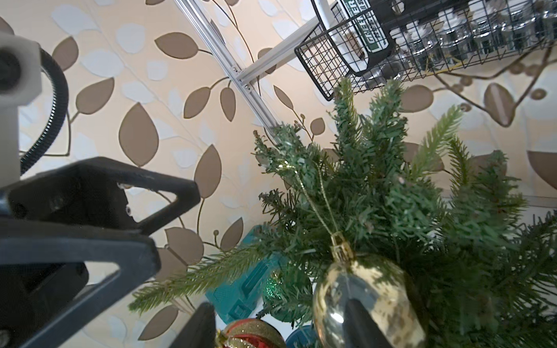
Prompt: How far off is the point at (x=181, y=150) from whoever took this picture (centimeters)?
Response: 74.6 centimeters.

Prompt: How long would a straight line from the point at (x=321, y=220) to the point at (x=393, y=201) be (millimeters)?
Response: 44 millimeters.

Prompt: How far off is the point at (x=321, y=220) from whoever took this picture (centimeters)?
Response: 16.7 centimeters.

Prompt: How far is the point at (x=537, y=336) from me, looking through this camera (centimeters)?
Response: 18.3 centimeters.

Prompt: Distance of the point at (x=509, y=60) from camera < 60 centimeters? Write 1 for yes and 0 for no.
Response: 1

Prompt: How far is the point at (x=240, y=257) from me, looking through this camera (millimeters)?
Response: 205 millimeters.

